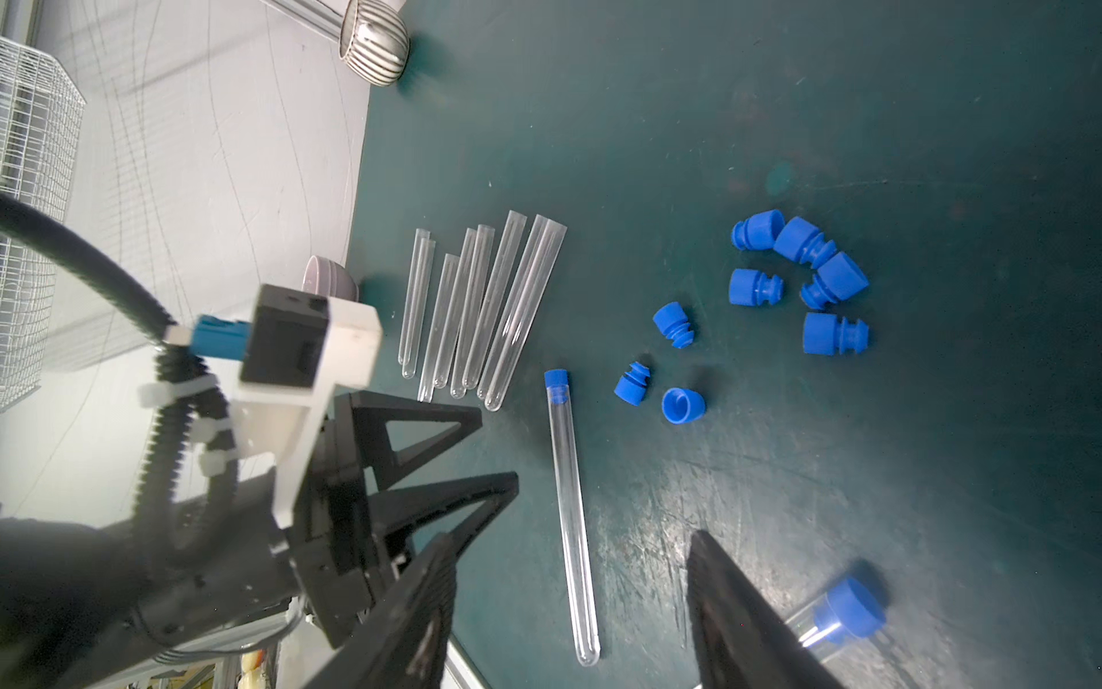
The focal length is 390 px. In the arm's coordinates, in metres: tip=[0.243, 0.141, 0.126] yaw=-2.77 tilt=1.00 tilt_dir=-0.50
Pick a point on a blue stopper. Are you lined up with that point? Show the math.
Blue stopper: pixel (683, 403)
Where the gripper would land if lowered vertically: (752, 502)
Gap right in the image ≈ -0.025 m
Gap up in the image ≈ 0.043 m
Image right, in the arm's axes = (cos(yaw), sin(yaw)) = (cos(-2.77), sin(-2.77)) = (-0.932, -0.363)
Image up, in the arm's axes = (-sin(yaw), cos(yaw)) = (0.363, -0.932)
Move = gap right · image right + gap up · image up = -0.025 · (-0.932, -0.363) + 0.043 · (0.363, -0.932) = (0.039, -0.031) m
Target = tip + move = (0.243, 0.141) + (0.039, -0.031) = (0.282, 0.110) m
Distance to move = √(0.039² + (-0.031)²) = 0.050 m
Lined up (within 0.02 m)? 0.050 ≥ 0.02, so no
